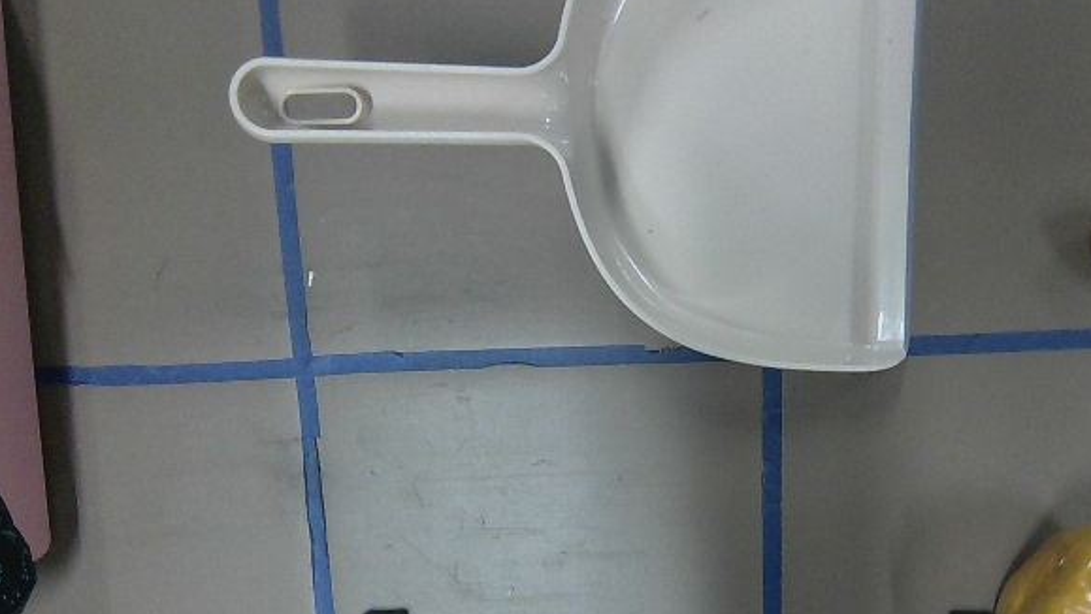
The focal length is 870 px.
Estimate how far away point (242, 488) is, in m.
0.462
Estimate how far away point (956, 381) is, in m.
0.435
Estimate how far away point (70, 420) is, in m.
0.464
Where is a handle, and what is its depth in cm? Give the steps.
Location: (294, 102)
Endpoints: (230, 102), (564, 104)
Apparent size = √((564 - 230)² + (104 - 102)²) = 334 px
Physical size ≈ 14.5 cm
Depth = focal length · physical size / apparent size = 870 · 14.5 / 334 = 37.8 cm
